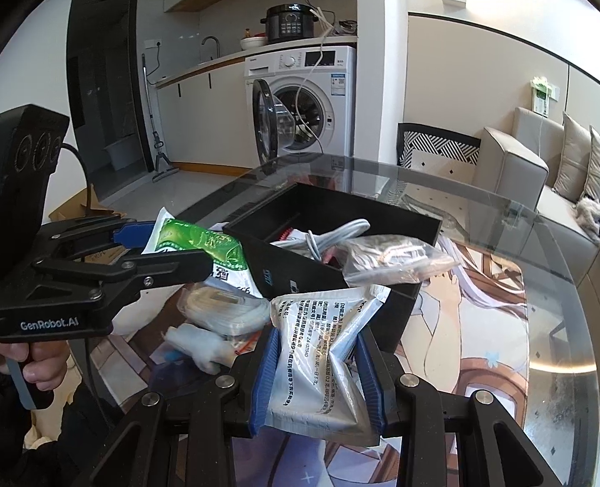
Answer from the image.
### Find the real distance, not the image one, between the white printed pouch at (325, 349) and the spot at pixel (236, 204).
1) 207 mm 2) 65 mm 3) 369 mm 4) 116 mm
3

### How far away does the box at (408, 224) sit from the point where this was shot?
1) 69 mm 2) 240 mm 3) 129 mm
2

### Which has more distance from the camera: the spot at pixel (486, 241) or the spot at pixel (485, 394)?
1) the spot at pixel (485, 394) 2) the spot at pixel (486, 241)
2

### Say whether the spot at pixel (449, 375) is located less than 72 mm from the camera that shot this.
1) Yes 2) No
2

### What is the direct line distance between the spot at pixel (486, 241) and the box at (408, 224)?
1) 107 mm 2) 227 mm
2

